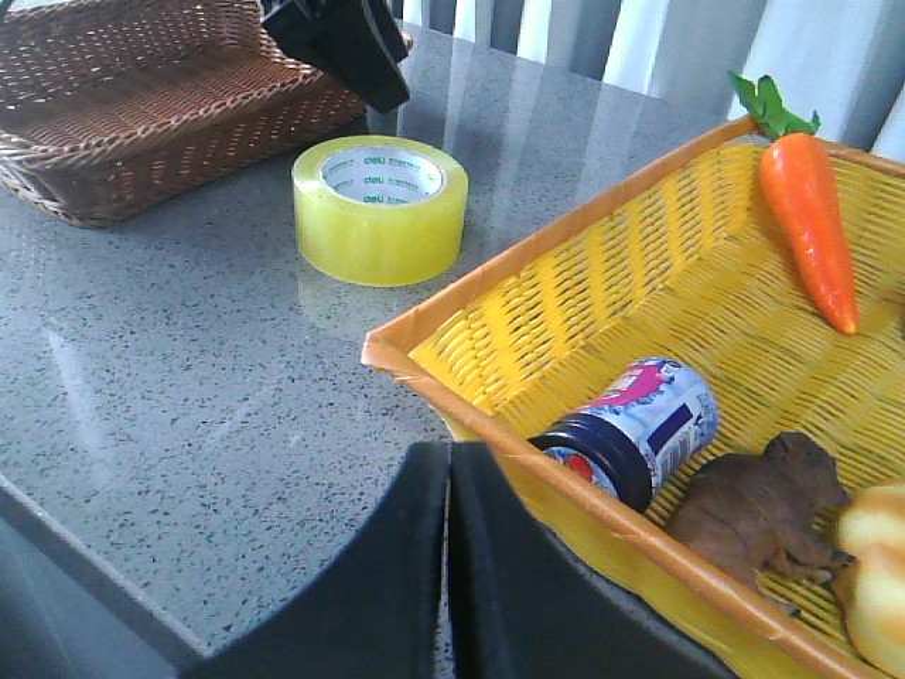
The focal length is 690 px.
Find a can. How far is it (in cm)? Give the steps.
Position in the image: (637, 426)
Opposite edges: (601, 396), (677, 468)
Size in pixels = sqrt((677 - 601)**2 + (468 - 396)**2) = 105 px
Actual size ~ 4.1 cm
Depth = focal length * actual size / size in pixels = 690 * 4.1 / 105 = 26.9 cm
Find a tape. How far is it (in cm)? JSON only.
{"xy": [379, 211], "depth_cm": 41.0}
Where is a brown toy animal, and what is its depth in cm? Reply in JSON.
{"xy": [764, 501], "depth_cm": 27.6}
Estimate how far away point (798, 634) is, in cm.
19.4
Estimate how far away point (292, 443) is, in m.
0.328
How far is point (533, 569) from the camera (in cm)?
7.6
